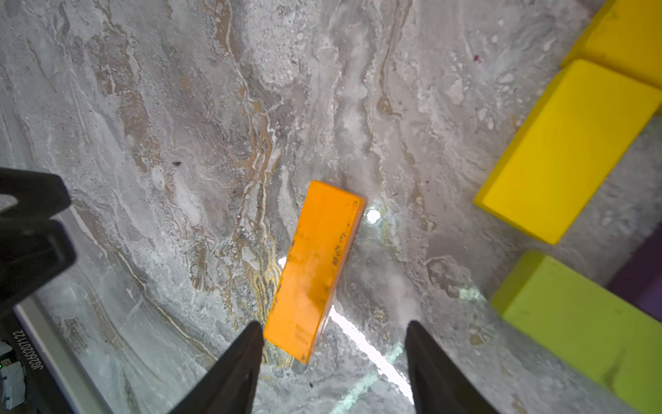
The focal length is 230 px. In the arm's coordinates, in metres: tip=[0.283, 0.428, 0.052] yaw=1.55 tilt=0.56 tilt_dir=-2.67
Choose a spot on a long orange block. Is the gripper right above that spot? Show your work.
Long orange block: pixel (314, 268)
Going straight down, the gripper lands at: (350, 302)
Error right in the image ≈ -0.015 m
Error up in the image ≈ 0.020 m
Image right, in the arm's axes = (cos(yaw), sin(yaw)) = (cos(1.55), sin(1.55)) = (0.021, 1.000)
Image up, in the arm's axes = (-sin(yaw), cos(yaw)) = (-1.000, 0.021)
Move = error right × image right + error up × image up = -0.015 × (0.021, 1.000) + 0.020 × (-1.000, 0.021) = (-0.020, -0.015) m
Target = tip + move = (0.283, 0.428) + (-0.020, -0.015) = (0.263, 0.413) m
Distance to move = √((-0.020)² + (-0.015)²) = 0.025 m
Lined up (within 0.02 m)? 0.025 ≥ 0.02, so no
